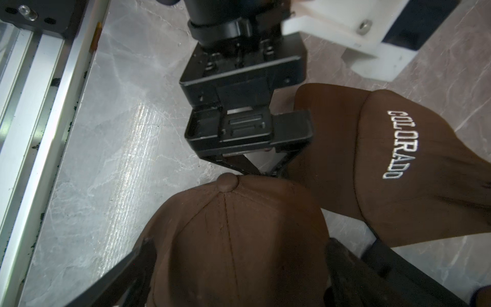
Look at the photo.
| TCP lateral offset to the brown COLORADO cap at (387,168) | 6.0 inches to the right |
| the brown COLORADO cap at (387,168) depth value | 7.1 inches |
